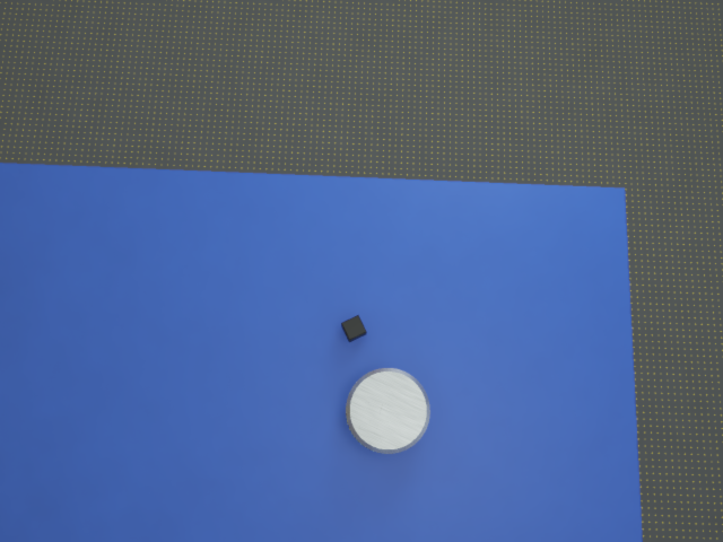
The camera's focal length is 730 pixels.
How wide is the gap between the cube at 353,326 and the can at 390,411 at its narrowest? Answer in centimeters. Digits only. 3.9
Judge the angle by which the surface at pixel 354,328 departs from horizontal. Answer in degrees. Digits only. 0
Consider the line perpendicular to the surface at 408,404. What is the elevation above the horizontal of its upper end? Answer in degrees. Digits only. 90
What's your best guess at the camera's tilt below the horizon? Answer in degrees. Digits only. 77
